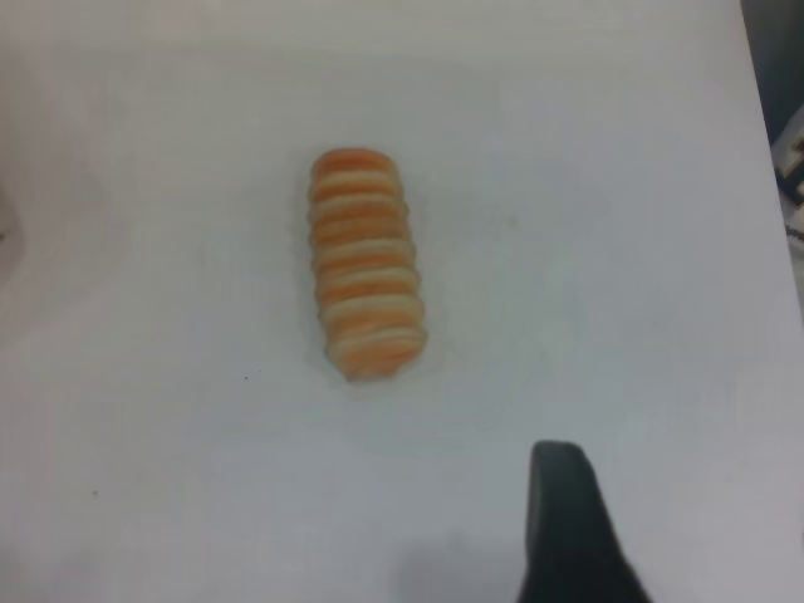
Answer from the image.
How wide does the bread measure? 62 mm
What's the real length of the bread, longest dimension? 142 mm
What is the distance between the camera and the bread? 442 mm
